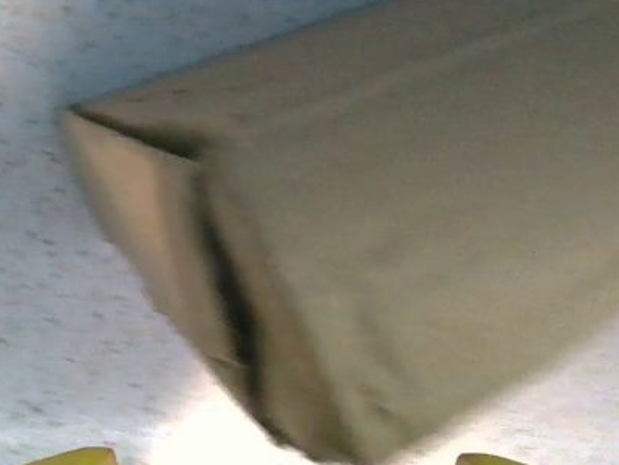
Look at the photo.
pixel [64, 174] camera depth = 8.8 inches
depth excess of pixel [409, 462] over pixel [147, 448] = 3.0 inches
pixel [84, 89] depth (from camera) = 8.7 inches
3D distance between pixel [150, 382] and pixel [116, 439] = 1.1 inches
